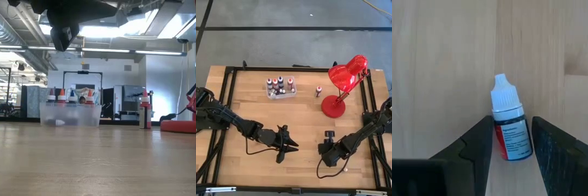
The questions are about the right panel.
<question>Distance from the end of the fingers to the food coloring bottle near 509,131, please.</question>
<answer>1.7 centimeters</answer>
